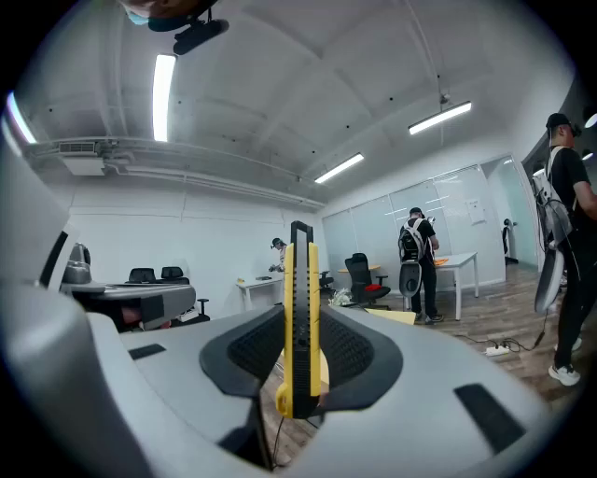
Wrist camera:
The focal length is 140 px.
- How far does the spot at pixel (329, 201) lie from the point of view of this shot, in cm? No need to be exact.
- ~421 centimetres
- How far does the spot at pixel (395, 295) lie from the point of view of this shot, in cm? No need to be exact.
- ~265 centimetres
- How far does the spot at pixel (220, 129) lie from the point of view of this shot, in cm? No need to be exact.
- ~208 centimetres
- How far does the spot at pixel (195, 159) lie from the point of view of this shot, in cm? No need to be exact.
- ~236 centimetres
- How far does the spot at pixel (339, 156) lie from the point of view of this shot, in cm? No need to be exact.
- ~324 centimetres
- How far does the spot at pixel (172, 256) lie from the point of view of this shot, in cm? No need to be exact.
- ~192 centimetres
